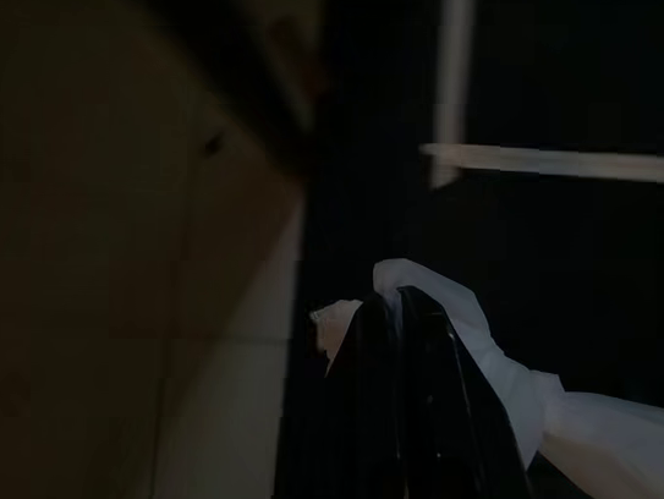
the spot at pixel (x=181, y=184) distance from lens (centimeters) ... 81
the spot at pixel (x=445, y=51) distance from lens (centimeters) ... 69
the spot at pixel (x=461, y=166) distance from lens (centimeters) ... 65
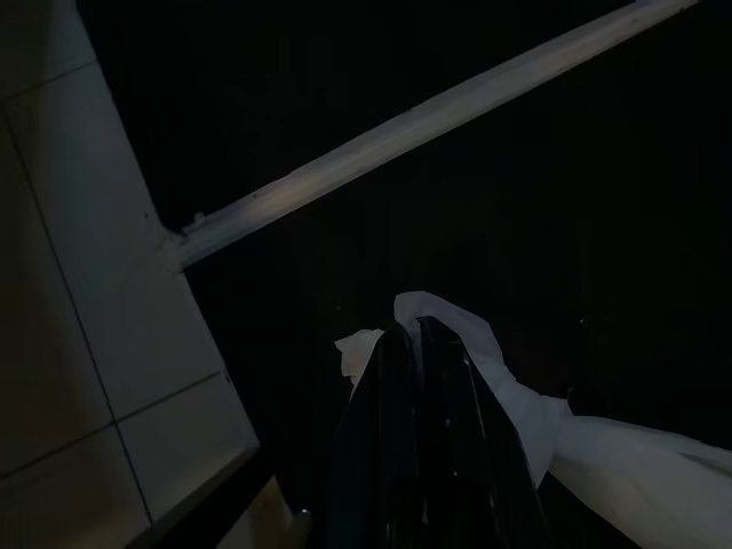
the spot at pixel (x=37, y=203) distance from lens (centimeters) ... 79
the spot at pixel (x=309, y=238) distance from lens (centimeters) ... 72
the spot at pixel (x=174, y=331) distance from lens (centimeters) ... 71
